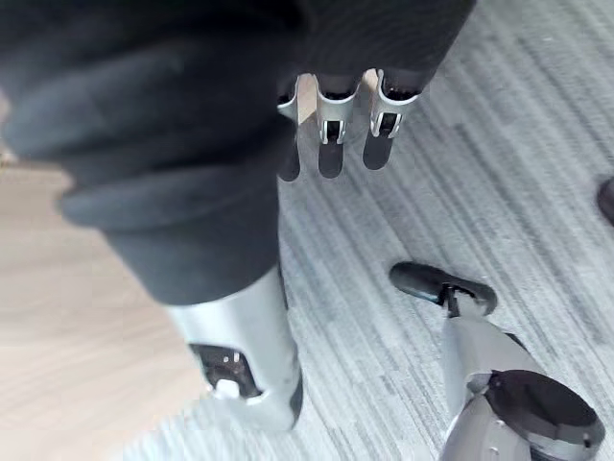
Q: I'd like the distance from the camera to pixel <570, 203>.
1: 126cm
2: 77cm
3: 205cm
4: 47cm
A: 4
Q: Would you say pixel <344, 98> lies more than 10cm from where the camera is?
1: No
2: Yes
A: 2
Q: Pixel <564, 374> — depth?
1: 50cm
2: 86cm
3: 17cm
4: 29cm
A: 1
